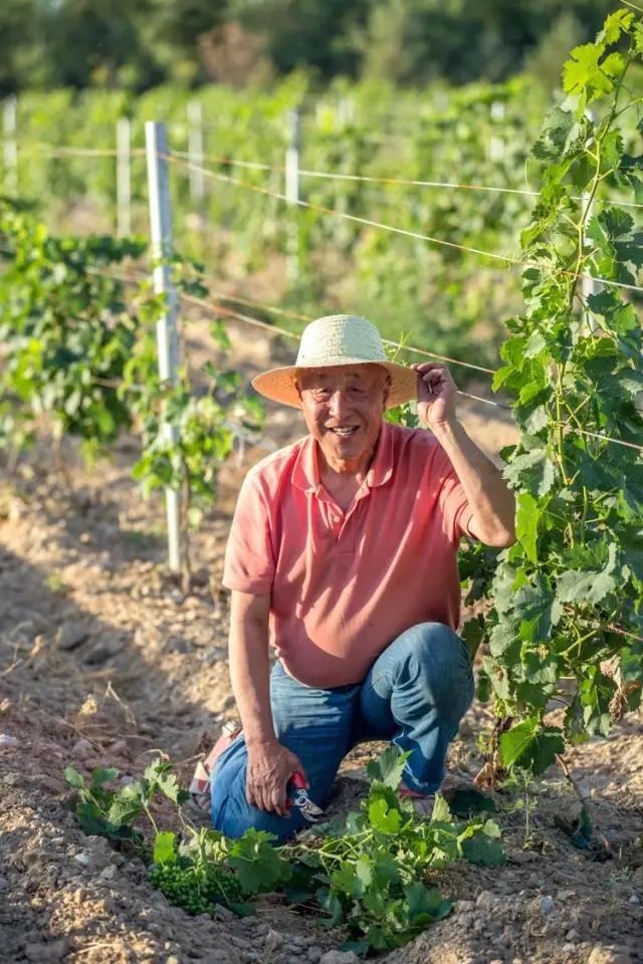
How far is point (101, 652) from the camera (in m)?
9.115
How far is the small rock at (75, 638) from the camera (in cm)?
934.1
